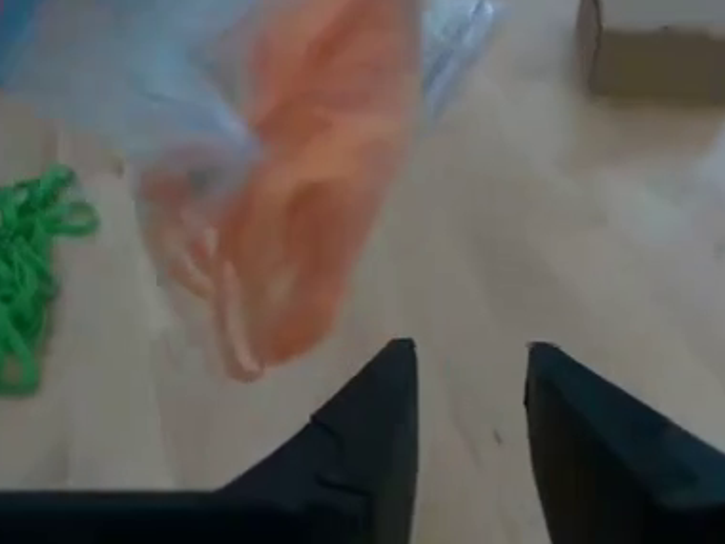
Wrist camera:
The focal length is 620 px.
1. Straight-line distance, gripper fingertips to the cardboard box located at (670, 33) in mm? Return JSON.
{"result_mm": 370}
